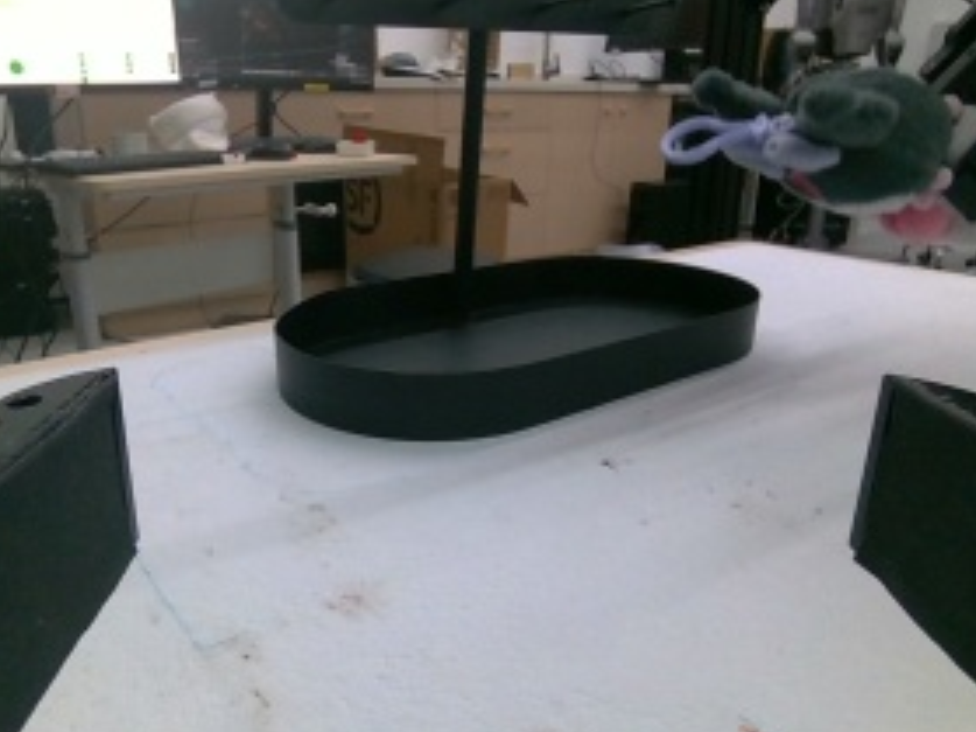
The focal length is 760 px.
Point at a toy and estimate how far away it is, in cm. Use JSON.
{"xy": [851, 141], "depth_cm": 27.9}
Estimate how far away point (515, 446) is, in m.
0.313
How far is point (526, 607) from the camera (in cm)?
21.6
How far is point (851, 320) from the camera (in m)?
0.492
